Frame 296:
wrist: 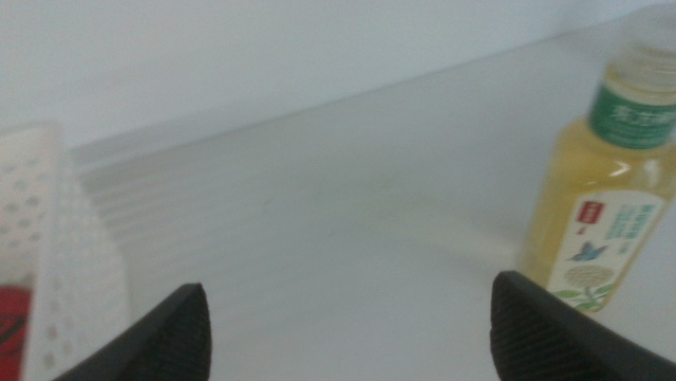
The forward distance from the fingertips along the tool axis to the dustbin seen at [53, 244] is 15cm.
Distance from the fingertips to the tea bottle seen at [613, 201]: 20cm.
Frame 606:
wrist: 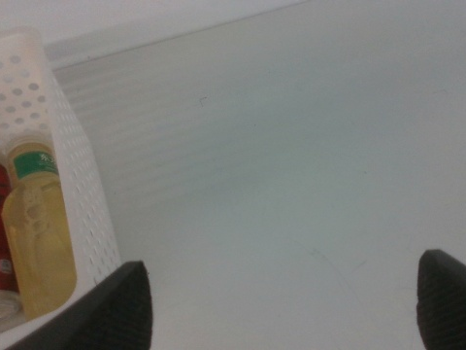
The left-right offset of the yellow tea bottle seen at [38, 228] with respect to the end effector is 19cm to the left.
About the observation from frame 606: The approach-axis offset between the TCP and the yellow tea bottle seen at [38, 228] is 21cm.
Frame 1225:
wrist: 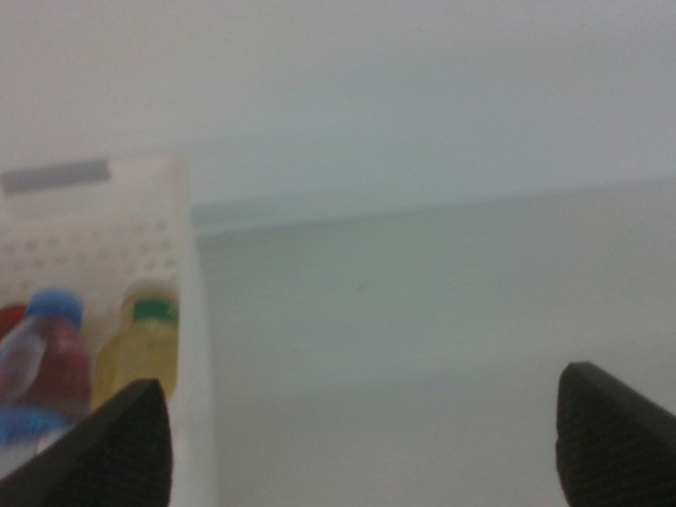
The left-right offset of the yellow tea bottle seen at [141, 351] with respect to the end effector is 13cm to the left.
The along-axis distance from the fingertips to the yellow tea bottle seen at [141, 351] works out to 26cm.
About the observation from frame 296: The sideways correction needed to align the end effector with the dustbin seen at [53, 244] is 17cm to the left.
